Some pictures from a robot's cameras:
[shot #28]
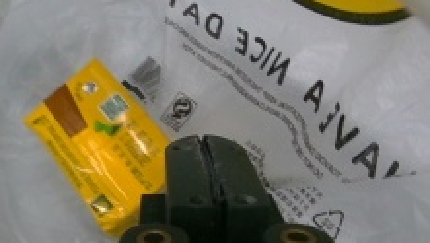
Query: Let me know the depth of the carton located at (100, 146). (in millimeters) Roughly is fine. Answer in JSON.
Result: {"result_mm": 158}
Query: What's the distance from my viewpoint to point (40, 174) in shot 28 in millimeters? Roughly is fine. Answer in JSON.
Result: {"result_mm": 276}
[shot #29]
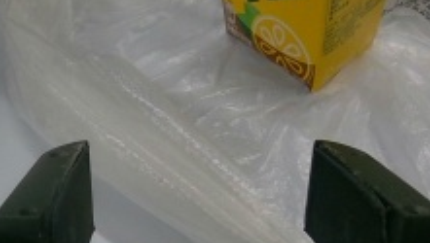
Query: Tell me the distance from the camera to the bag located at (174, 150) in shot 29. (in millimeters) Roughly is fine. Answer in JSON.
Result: {"result_mm": 197}
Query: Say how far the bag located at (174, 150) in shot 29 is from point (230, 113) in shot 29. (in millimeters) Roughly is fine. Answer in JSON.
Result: {"result_mm": 32}
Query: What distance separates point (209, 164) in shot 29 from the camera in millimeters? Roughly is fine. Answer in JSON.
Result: {"result_mm": 190}
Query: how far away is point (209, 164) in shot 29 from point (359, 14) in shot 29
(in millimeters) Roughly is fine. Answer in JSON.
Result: {"result_mm": 87}
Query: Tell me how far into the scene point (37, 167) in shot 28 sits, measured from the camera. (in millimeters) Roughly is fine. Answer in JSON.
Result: {"result_mm": 278}
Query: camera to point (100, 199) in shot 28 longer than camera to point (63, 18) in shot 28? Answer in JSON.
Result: {"result": false}
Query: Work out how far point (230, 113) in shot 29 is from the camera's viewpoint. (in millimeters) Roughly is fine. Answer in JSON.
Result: {"result_mm": 204}
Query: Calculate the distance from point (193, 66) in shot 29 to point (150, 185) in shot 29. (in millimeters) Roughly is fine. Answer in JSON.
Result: {"result_mm": 71}
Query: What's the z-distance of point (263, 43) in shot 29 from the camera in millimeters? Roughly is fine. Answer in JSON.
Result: {"result_mm": 211}
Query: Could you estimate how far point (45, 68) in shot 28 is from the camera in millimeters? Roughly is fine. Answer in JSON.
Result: {"result_mm": 313}
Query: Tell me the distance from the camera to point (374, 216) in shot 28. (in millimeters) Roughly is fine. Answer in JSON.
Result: {"result_mm": 232}
